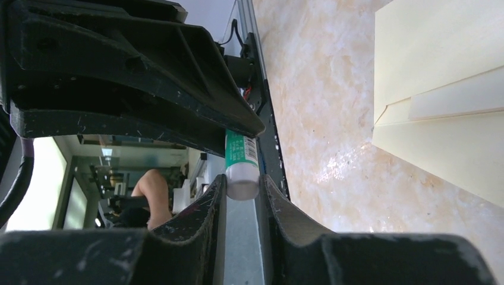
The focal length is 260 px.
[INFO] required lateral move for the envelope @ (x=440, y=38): Right.
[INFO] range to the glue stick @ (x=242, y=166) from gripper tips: 1.2 centimetres.
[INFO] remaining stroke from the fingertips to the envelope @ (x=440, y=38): 10.0 centimetres.
